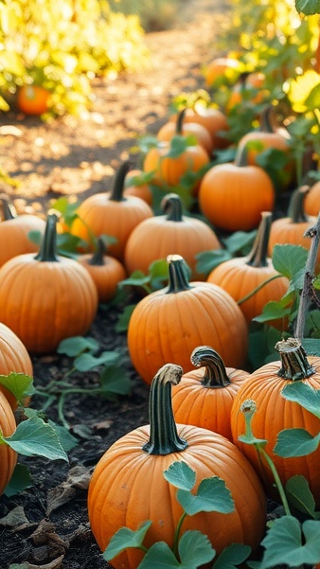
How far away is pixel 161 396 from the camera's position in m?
1.92

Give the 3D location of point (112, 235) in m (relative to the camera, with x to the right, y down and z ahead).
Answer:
(-0.23, -0.24, 4.00)

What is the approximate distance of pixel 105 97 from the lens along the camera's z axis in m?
8.44

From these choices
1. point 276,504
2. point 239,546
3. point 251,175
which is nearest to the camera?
point 239,546

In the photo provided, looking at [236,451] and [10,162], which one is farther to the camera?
[10,162]

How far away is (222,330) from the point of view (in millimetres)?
2767

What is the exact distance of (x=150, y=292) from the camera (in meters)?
3.40

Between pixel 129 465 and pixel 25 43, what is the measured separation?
6185 millimetres

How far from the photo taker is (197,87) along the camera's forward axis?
912 cm

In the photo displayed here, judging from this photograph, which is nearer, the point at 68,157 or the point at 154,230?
the point at 154,230

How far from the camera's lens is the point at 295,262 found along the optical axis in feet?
8.06

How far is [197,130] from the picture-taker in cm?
543

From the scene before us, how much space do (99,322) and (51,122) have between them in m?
3.77

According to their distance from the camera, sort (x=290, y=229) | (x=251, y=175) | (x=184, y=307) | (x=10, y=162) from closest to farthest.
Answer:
(x=184, y=307) < (x=290, y=229) < (x=251, y=175) < (x=10, y=162)

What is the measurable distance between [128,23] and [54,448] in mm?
9337

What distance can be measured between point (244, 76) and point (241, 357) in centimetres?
366

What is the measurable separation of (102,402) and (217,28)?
1318 cm

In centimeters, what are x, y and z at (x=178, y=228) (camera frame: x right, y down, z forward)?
(8, -24, 362)

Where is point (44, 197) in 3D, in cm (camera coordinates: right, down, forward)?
(-73, -55, 522)

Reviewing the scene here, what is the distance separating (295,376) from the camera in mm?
2018

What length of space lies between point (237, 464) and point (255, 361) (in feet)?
2.68

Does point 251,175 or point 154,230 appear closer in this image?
point 154,230

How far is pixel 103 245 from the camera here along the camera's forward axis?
3.68 meters
